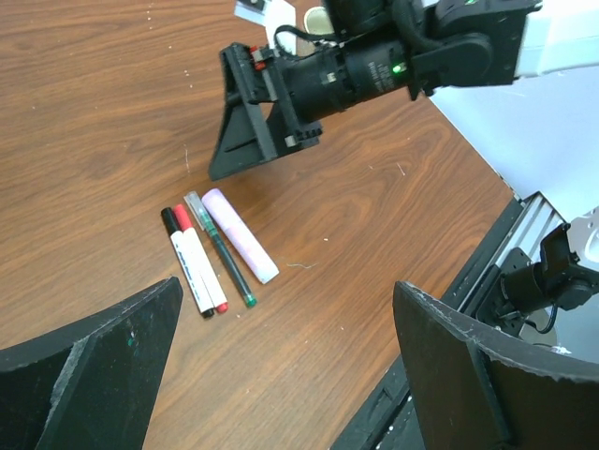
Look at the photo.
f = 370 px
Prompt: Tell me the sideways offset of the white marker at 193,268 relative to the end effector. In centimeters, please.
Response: left: 10.3 centimeters

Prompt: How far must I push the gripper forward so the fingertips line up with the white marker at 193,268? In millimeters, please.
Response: about 133 millimeters

